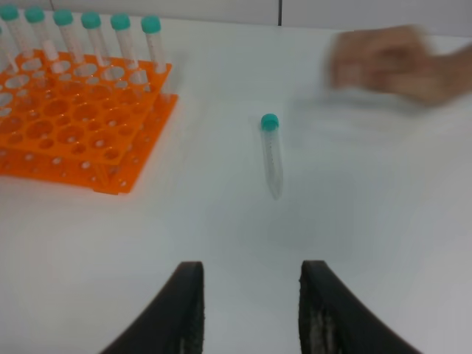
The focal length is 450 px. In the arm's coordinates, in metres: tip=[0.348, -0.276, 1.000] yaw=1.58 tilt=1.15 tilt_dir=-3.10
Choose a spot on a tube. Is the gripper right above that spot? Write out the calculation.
Tube: pixel (272, 155)
Going straight down, the gripper lands: below the picture
Gap right in the picture ≈ 0.033 m
Gap up in the picture ≈ 0.302 m
Picture right, in the arm's axes = (cos(yaw), sin(yaw)) = (cos(1.58), sin(1.58)) = (-0.009, 1.000)
Picture up, in the arm's axes = (-sin(yaw), cos(yaw)) = (-1.000, -0.009)
Move = gap right × picture right + gap up × picture up = 0.033 × (-0.009, 1.000) + 0.302 × (-1.000, -0.009) = (-0.302, 0.030) m
Target = tip + move = (0.348, -0.276) + (-0.302, 0.030) = (0.046, -0.246) m
Length of the move = √((-0.302)² + 0.030²) = 0.303 m
Lined up (within 0.02 m)? 0.303 ≥ 0.02, so no
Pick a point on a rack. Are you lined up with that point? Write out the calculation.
Rack: pixel (74, 125)
Going straight down, the gripper lands: below the picture
Gap right in the picture ≈ -0.175 m
Gap up in the picture ≈ 0.310 m
Picture right, in the arm's axes = (cos(yaw), sin(yaw)) = (cos(1.58), sin(1.58)) = (-0.009, 1.000)
Picture up, in the arm's axes = (-sin(yaw), cos(yaw)) = (-1.000, -0.009)
Move = gap right × picture right + gap up × picture up = -0.175 × (-0.009, 1.000) + 0.310 × (-1.000, -0.009) = (-0.308, -0.178) m
Target = tip + move = (0.348, -0.276) + (-0.308, -0.178) = (0.040, -0.454) m
Length of the move = √((-0.308)² + (-0.178)²) = 0.356 m
Lined up (within 0.02 m)? 0.356 ≥ 0.02, so no
